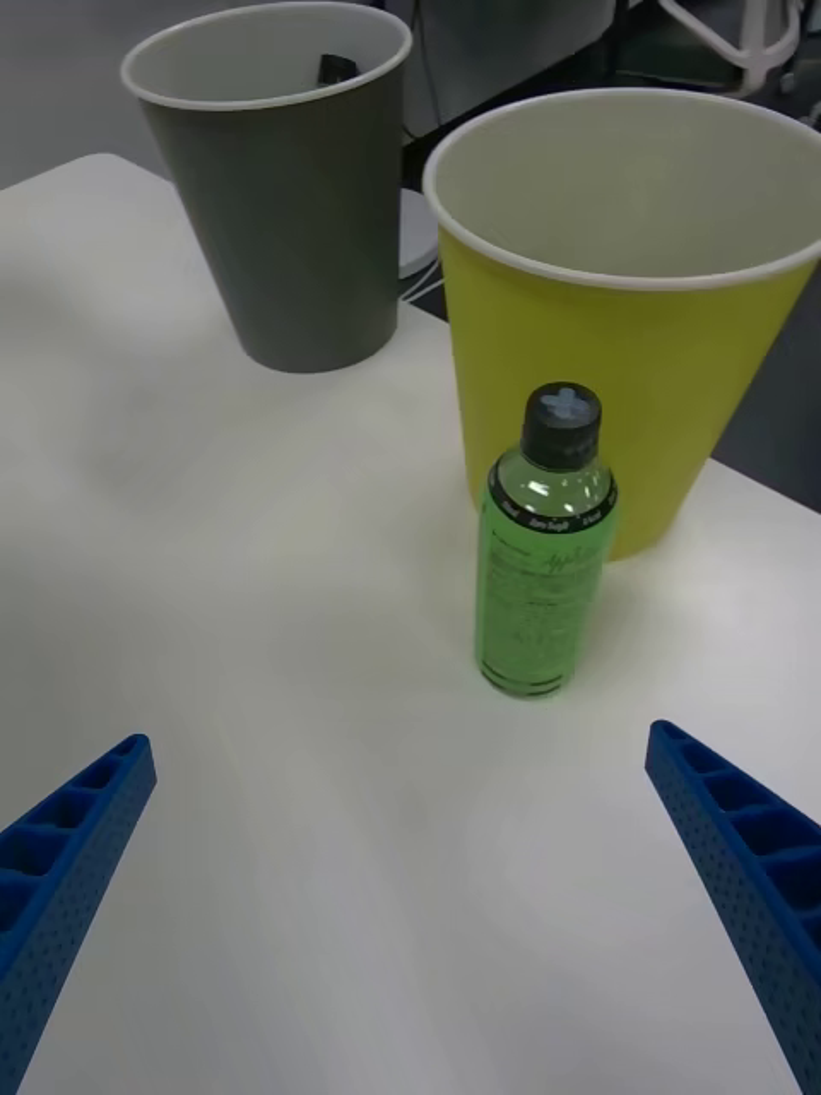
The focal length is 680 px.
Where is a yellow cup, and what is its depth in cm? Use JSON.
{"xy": [616, 308], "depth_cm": 28.5}
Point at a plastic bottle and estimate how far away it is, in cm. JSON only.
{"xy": [546, 548], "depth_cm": 28.8}
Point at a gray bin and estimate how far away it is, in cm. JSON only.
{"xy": [289, 206], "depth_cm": 47.8}
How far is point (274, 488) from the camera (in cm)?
53.0
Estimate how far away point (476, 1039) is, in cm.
30.5
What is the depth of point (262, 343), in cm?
59.8
